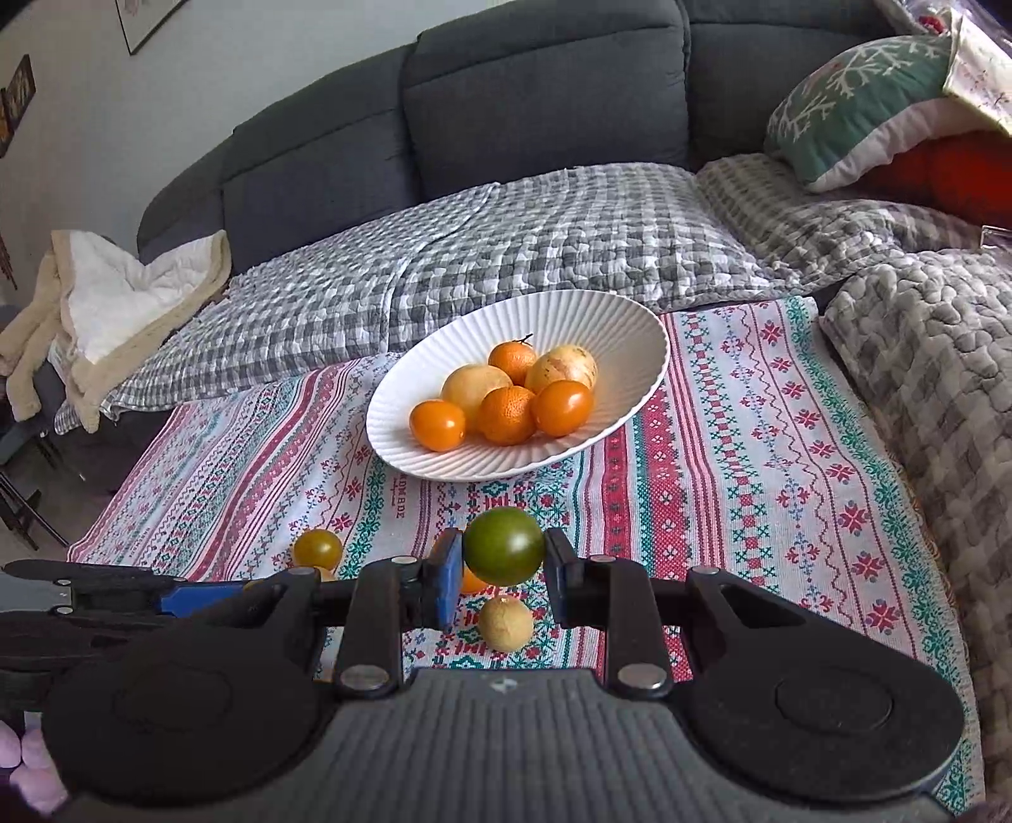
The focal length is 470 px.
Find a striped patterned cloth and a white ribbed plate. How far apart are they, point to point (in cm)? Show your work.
Striped patterned cloth: at (753, 467), depth ≈ 22.9 cm
White ribbed plate: at (627, 341), depth ≈ 31.8 cm
Difference in the image plane ≈ 9.5 cm
Depth difference = 31.8 - 22.9 = 8.9 cm
Total distance = √(difference in the image plane² + depth difference²) = √(9.5² + 8.9²) = 13.0 cm
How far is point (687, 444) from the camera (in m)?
0.266
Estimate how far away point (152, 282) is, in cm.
108.0
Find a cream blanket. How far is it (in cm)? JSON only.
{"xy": [107, 309], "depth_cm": 92.9}
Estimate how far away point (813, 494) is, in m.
0.198
